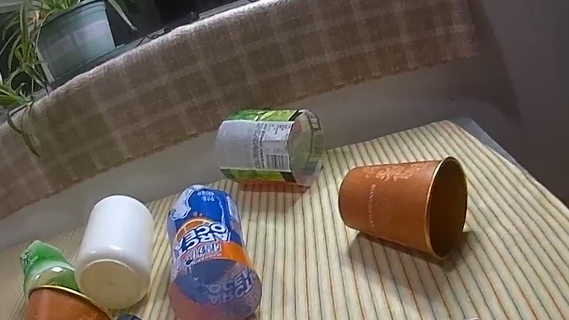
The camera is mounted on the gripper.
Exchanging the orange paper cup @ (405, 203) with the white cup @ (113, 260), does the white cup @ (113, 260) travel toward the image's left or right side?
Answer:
Right.
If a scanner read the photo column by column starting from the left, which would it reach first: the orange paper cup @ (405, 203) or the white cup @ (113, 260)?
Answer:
The white cup.
